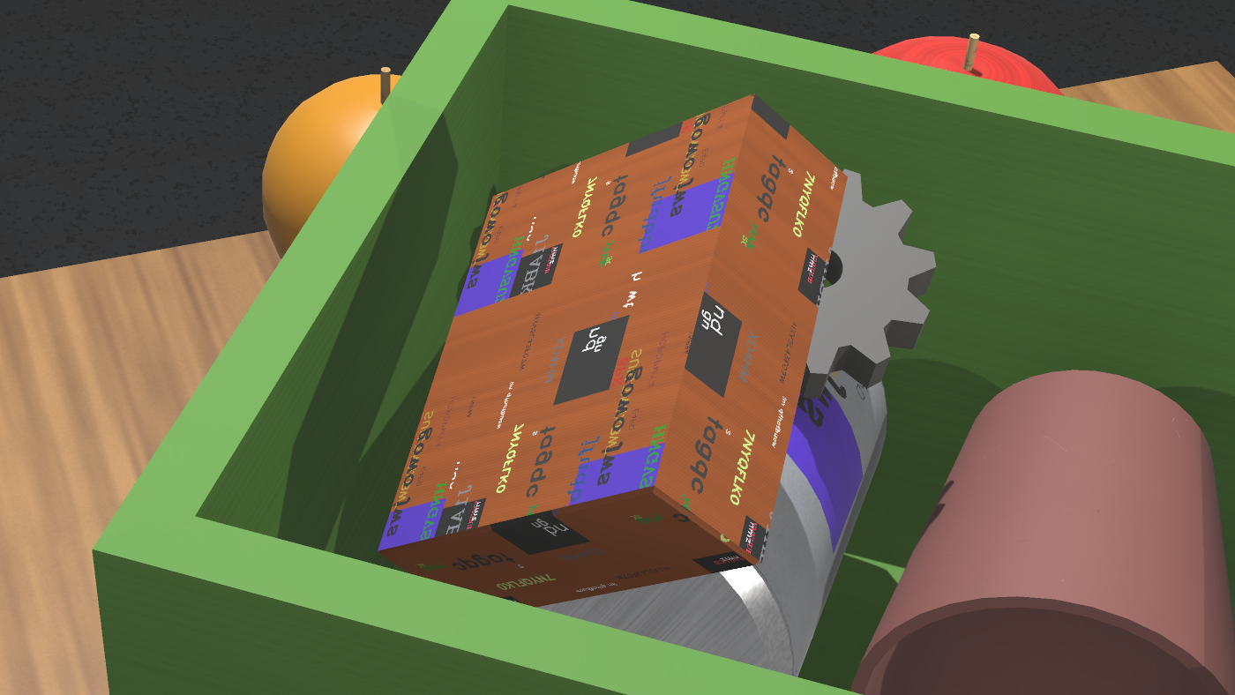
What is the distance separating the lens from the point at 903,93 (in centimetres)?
47.8

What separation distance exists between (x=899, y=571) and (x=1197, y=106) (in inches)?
9.86

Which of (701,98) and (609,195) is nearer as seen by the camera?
(609,195)

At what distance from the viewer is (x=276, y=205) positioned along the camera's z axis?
1.841 feet

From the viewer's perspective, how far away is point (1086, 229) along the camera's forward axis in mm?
487

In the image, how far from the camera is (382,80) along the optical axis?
1.819 feet

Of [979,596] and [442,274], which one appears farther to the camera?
[442,274]

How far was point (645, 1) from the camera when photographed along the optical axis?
2327 millimetres

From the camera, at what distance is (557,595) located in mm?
389

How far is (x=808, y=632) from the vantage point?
0.43 meters

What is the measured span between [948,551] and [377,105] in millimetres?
206

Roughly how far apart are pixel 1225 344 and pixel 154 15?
1875mm

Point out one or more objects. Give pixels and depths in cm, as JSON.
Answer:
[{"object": "box", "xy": [624, 367], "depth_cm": 36.9}]

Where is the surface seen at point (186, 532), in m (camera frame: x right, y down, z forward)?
(-0.073, 0.031, 0.360)

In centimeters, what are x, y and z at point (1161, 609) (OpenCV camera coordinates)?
(10.7, 5.2, 41.8)

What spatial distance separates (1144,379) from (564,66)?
15.8cm

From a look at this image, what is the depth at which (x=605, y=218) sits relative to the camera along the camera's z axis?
1.309 ft

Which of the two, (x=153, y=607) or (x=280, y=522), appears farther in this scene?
(x=280, y=522)
